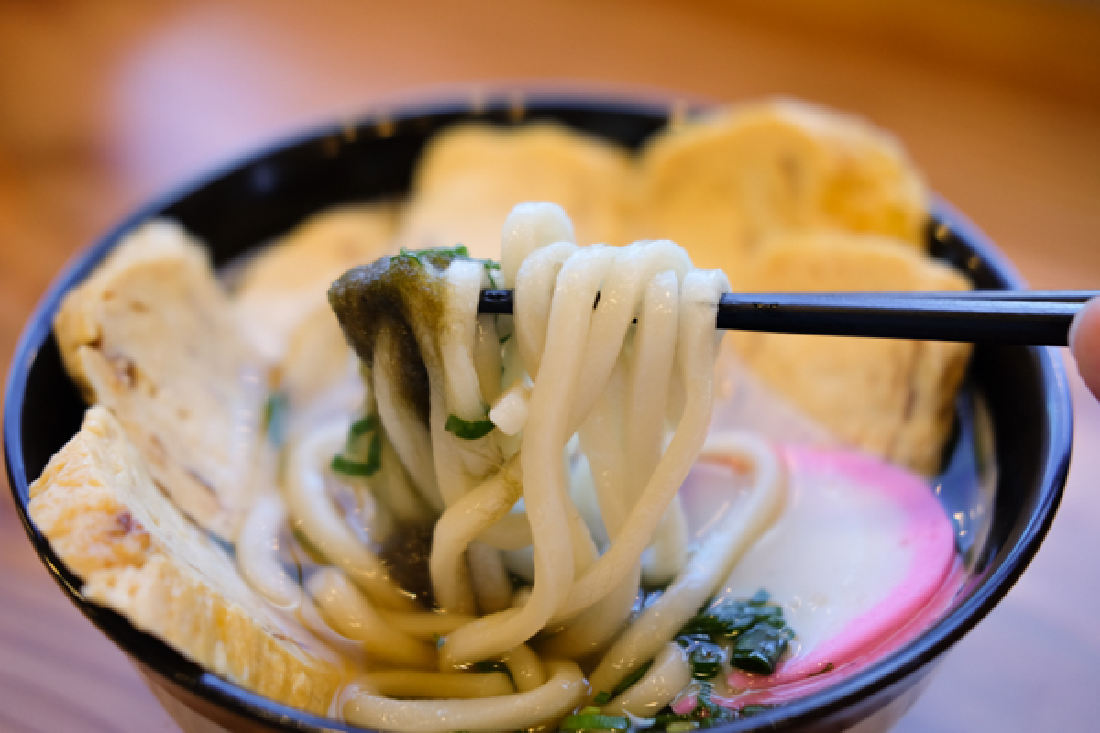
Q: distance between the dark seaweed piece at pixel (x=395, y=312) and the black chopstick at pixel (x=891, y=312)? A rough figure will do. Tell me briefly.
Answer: They're about 0.07 m apart.
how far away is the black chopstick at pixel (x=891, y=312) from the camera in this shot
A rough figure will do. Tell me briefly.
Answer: 0.18 m from the camera.
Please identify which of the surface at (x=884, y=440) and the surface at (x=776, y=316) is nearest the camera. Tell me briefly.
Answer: The surface at (x=776, y=316) is closer to the camera.
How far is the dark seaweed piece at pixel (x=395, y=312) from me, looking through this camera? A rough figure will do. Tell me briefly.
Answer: Roughly 0.19 m from the viewpoint.
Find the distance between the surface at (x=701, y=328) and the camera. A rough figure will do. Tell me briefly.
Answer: Looks like 0.18 m.
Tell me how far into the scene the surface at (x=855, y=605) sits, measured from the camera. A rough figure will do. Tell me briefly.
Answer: 0.20 m, roughly.
